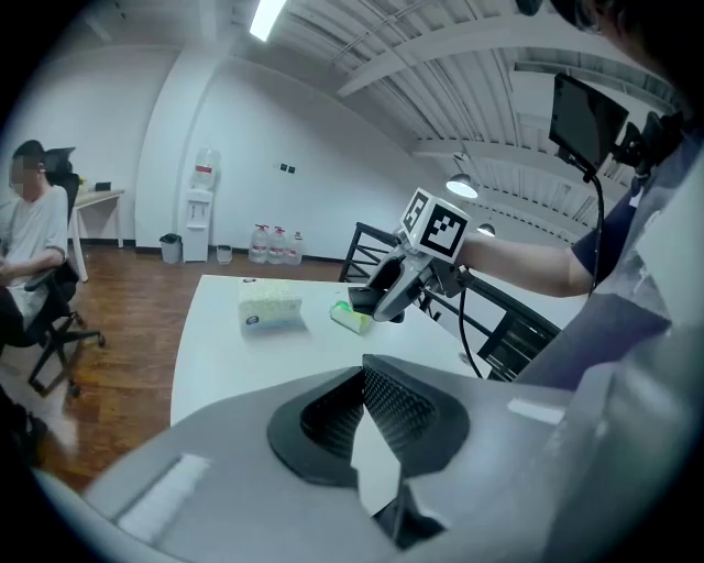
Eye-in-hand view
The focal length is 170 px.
Please tell me the depth of the spot at x=504, y=202 as seen from the camera.
(A) 6.1 m
(B) 2.8 m
Answer: B
Please tell me the depth of the spot at x=234, y=256 as seen from the camera.
(A) 2.1 m
(B) 4.4 m
Answer: A
Please tell me the depth of the spot at x=240, y=245 as seen from the camera.
(A) 1.5 m
(B) 2.1 m
Answer: B
Please tell me the depth of the spot at x=348, y=320 as seen from the camera.
(A) 1.9 m
(B) 0.4 m
(C) 4.0 m
(D) 0.9 m
Answer: B
